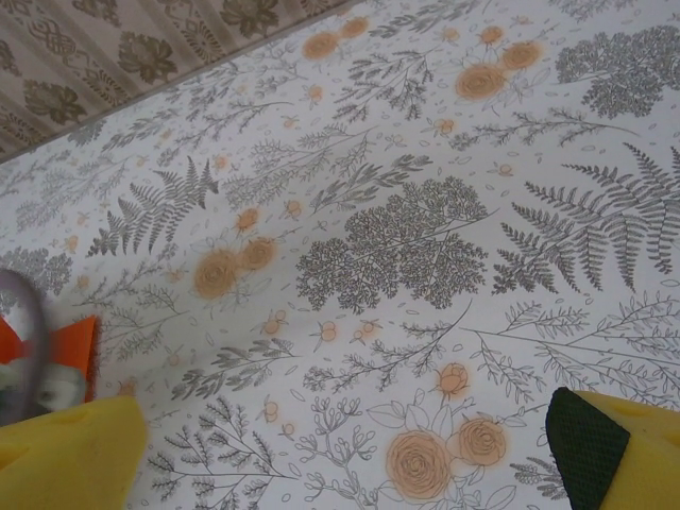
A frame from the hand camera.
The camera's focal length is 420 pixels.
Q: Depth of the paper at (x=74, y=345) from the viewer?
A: 37.2 centimetres
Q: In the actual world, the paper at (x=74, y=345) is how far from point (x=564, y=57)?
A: 49.4 centimetres
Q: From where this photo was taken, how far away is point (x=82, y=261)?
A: 42.0 centimetres
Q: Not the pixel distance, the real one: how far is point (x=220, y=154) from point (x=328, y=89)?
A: 12.7 centimetres
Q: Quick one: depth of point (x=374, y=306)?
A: 30.4 centimetres
